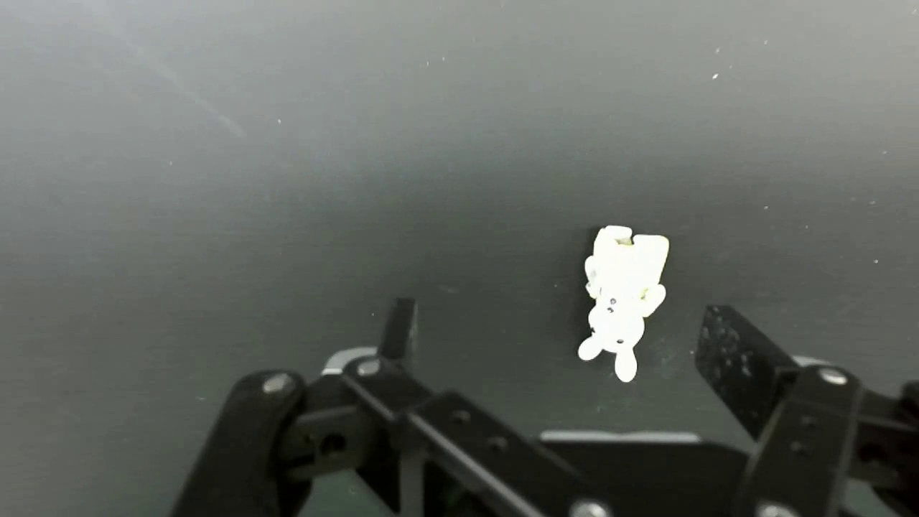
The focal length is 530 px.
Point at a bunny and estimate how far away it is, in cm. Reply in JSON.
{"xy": [623, 266], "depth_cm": 30.7}
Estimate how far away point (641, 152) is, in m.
0.30
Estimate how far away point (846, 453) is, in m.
0.09
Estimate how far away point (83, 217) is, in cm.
31.8
